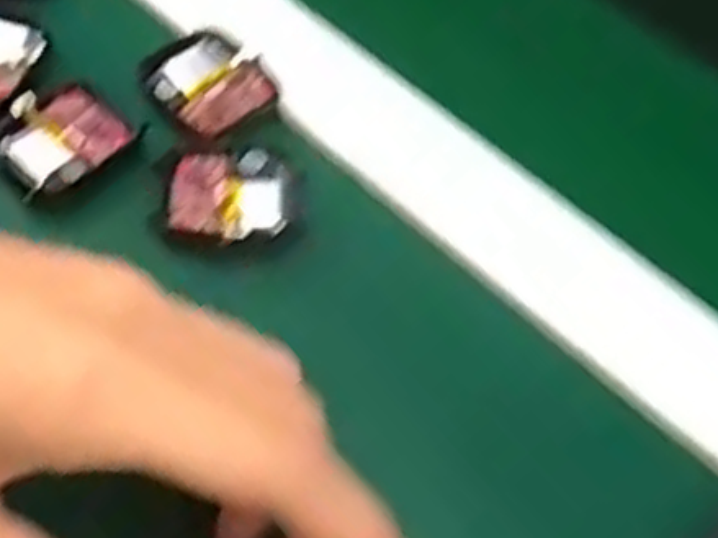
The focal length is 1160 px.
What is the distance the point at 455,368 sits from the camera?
13.36 inches

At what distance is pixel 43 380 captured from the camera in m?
0.224

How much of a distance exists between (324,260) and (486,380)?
0.196 feet

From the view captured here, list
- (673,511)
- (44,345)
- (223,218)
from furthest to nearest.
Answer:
1. (223,218)
2. (673,511)
3. (44,345)

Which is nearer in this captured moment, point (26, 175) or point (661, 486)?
point (661, 486)

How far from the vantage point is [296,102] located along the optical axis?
38.7 centimetres

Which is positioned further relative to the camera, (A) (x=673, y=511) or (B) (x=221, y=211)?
(B) (x=221, y=211)

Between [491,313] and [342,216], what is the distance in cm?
5.5

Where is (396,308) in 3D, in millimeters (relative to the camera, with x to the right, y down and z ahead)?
(11, 12, 347)

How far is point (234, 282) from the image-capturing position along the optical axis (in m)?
0.348

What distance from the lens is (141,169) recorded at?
14.42 inches

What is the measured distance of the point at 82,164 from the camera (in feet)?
1.189

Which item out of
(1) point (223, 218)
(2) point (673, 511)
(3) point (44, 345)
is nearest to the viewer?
(3) point (44, 345)

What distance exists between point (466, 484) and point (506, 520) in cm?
1.4

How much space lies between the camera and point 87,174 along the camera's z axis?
36.2cm

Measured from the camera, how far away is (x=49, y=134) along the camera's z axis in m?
0.367

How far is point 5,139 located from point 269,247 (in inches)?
3.72

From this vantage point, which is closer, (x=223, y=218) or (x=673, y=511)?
(x=673, y=511)

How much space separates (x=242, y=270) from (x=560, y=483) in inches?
4.32

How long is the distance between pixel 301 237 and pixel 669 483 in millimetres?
126

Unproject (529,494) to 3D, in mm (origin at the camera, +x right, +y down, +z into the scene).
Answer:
(45, 61, 320)

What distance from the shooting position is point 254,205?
36.1 centimetres

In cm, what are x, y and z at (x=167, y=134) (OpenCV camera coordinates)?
(-6.3, -4.4, 37.5)
